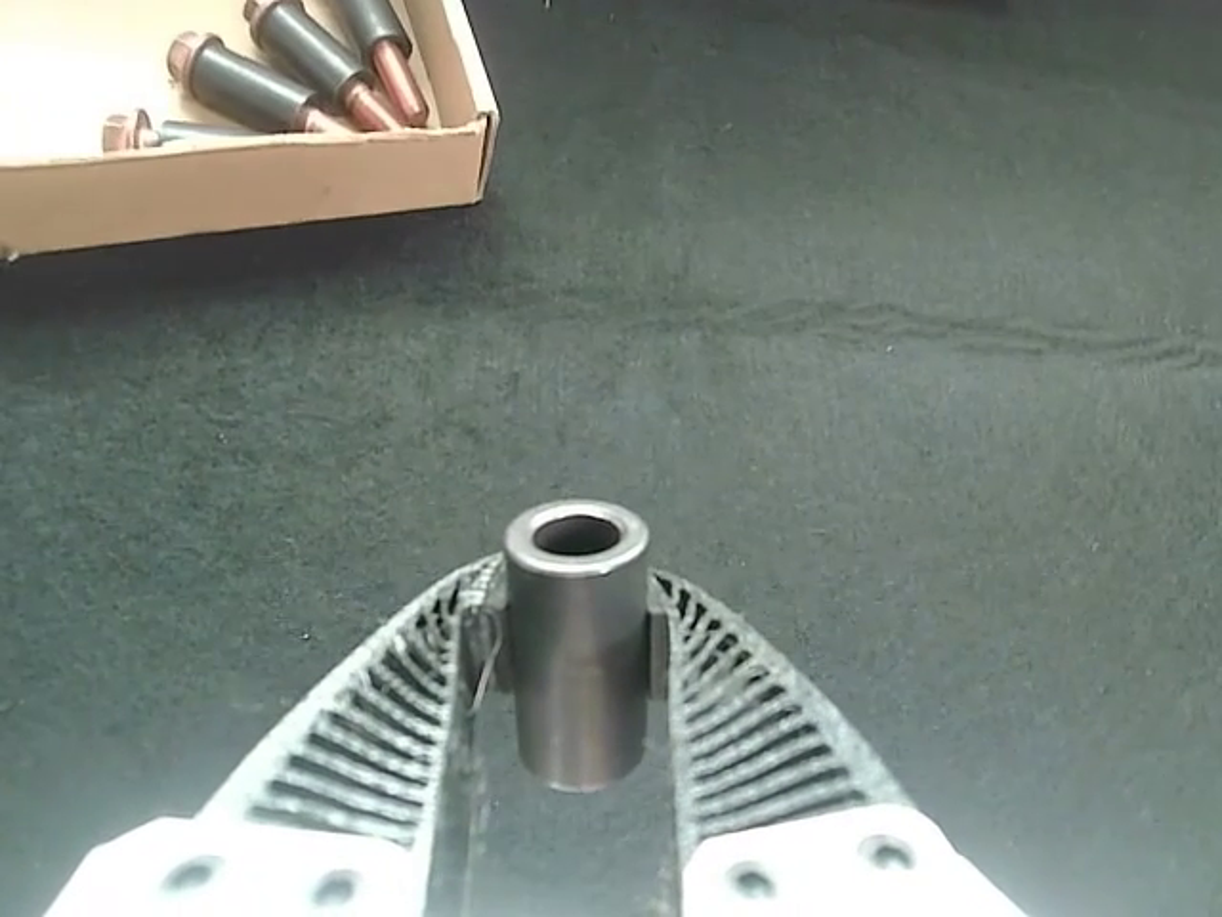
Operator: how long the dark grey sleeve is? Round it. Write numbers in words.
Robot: Four centimetres.
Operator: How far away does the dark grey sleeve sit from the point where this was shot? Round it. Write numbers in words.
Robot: Twelve centimetres.
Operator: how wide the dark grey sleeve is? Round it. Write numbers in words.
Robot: Two centimetres.
